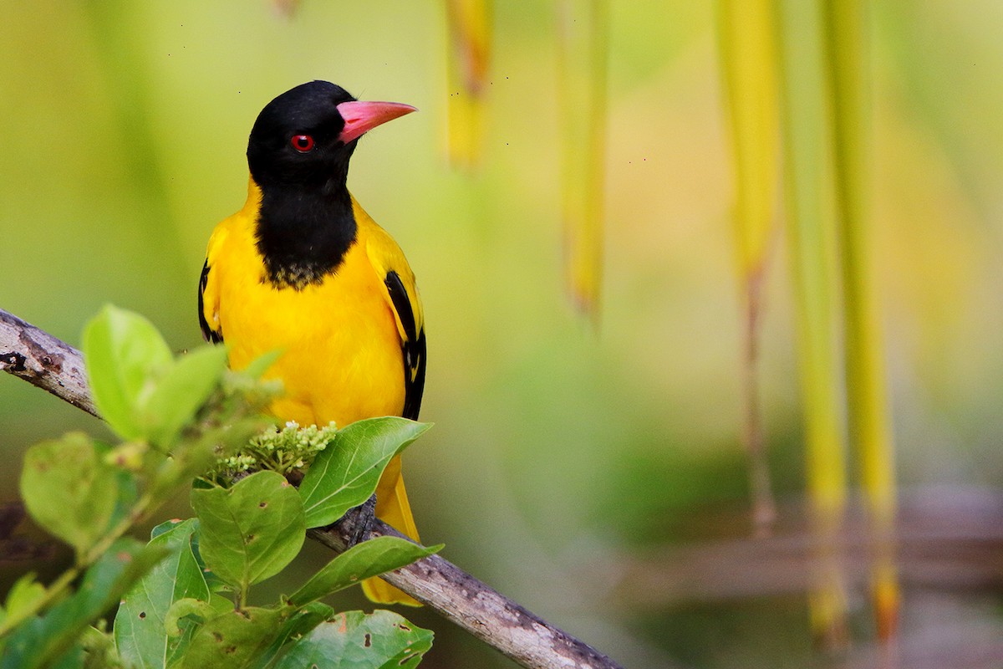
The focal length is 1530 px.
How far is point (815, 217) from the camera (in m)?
0.470
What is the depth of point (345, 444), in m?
0.323
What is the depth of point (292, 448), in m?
0.329
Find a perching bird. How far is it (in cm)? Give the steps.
Pixel: (319, 282)
Endpoints: (279, 97), (387, 599)
Apparent size = √((387 - 279)² + (599 - 97)²) = 513 px
Real size ≈ 17.5 cm
Depth = focal length · real size / apparent size = 1530 · 17.5 / 513 = 52.2 cm
